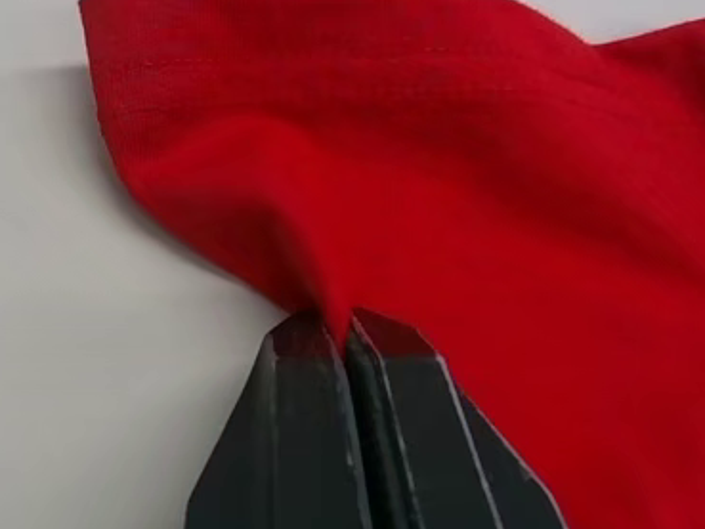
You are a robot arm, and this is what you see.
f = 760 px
**please estimate depth for the spot at (495,476)
(Unit: centimetres)**
6.5 centimeters

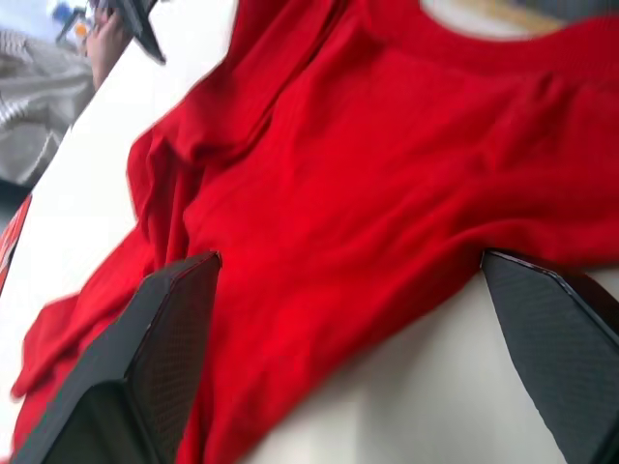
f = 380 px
**please estimate depth for the spot at (427,413)
(Unit: centimetres)**
9.9 centimeters

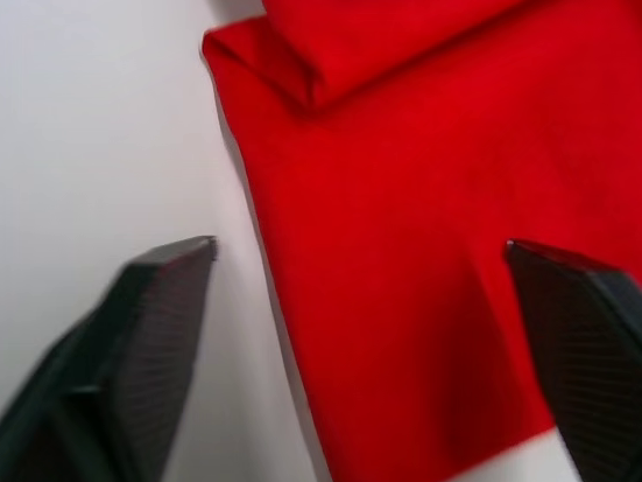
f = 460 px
**please estimate depth for the spot at (491,173)
(Unit: centimetres)**
11.3 centimeters

